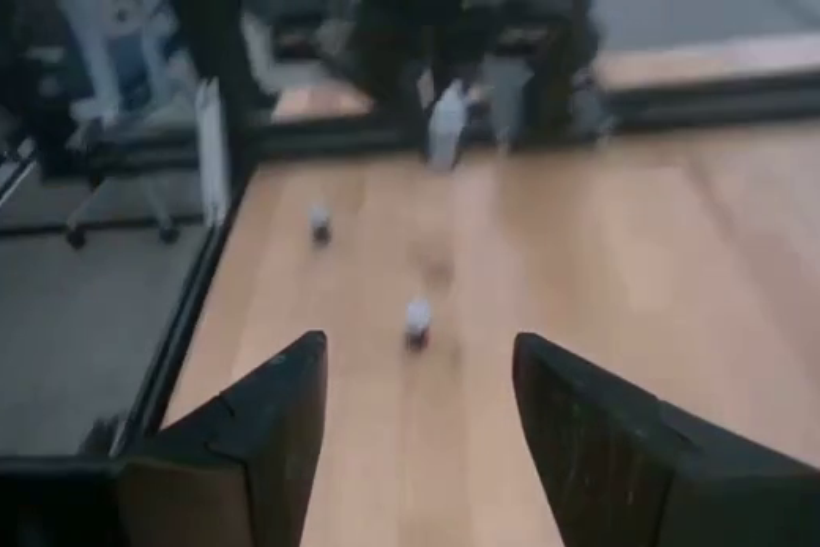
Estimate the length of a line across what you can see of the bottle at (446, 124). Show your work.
True size ≈ 5.3 cm
Endpoints: (435, 167), (458, 80)
Apparent size = √((458 - 435)² + (167 - 80)²) = 90 px
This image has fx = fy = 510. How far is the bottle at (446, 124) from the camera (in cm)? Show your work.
Distance from the camera = focal length · true size / apparent size = 510 · 5.3 / 90 = 30.0 cm
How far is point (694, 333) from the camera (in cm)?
38.7
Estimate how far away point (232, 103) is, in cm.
57.6
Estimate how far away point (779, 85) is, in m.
0.57
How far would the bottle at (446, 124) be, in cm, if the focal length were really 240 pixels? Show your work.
Distance from the camera = focal length · true size / apparent size = 240 · 5.3 / 90 = 14.1 cm
